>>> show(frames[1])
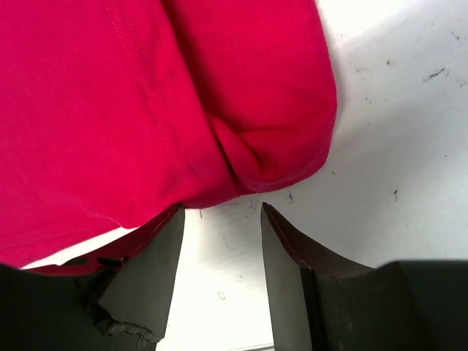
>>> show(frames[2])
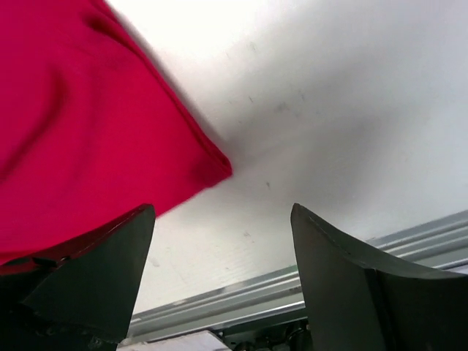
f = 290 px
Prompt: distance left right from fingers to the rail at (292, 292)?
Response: I'd say 6.1 centimetres to the right.

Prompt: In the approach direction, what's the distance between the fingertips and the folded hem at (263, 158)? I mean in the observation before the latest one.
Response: Approx. 0.9 centimetres.

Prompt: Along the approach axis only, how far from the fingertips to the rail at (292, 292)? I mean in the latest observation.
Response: 0.5 centimetres forward.

